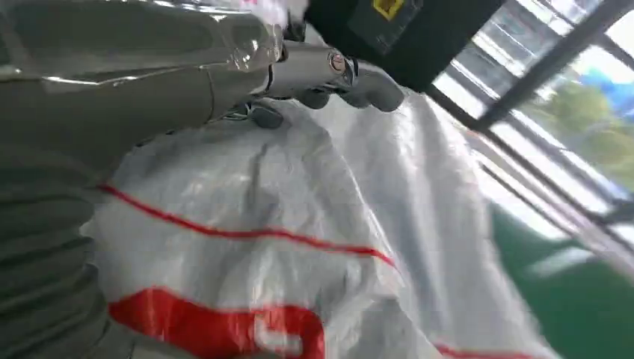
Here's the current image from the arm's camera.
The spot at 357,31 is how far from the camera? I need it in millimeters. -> The camera is 273 millimeters from the spot at 357,31.
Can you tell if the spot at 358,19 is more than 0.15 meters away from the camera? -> yep
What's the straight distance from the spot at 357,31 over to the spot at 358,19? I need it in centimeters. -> 1.0 centimeters or so.
